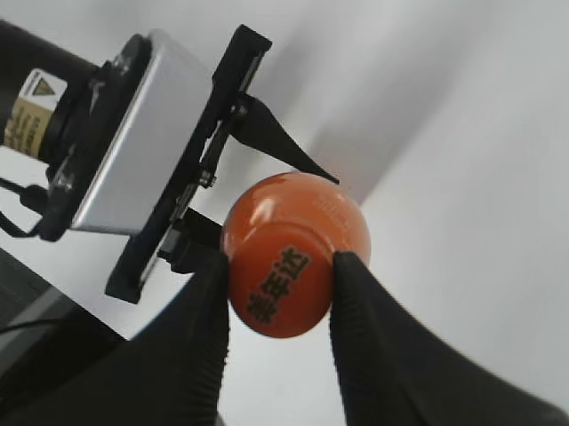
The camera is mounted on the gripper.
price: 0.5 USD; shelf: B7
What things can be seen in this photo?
There is a rounded orange object with dark characters on it, a silver and black robot gripper with a warning label, and a pale surface, with dark blurry gripper fingers at the bottom edge.

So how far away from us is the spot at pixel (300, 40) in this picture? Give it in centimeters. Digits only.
33.9

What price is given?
0.5 USD

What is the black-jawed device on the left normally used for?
It is normally used for gripping and holding objects.

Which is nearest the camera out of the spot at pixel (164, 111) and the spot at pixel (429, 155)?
spot at pixel (164, 111)

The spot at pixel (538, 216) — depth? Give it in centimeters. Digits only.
32.8

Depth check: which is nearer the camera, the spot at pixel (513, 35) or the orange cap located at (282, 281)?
orange cap located at (282, 281)

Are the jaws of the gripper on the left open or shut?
They are open, with a gap between them.

